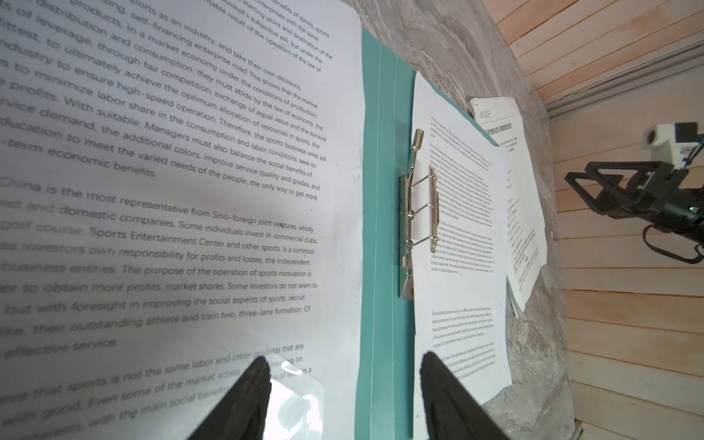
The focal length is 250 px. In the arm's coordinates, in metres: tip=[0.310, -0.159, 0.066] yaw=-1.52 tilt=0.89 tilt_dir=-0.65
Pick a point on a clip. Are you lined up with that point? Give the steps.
Clip: pixel (407, 243)
Where the gripper would land if lowered straight down: (282, 340)
Error right in the picture: about 0.102 m
Error up in the picture: about 0.055 m
Picture right, in the arm's axes = (cos(yaw), sin(yaw)) = (cos(-1.52), sin(-1.52)) = (0.051, -0.999)
Picture up, in the arm's axes = (-sin(yaw), cos(yaw)) = (0.999, 0.051)
Move = error right * picture right + error up * picture up = 0.102 * (0.051, -0.999) + 0.055 * (0.999, 0.051) = (0.060, -0.099) m
Goal = tip + move = (0.310, -0.159) + (0.060, -0.099) = (0.370, -0.258) m
Length of the move = sqrt(0.060^2 + (-0.099)^2) = 0.116 m
Lined up (within 0.02 m)? 0.116 >= 0.02, so no
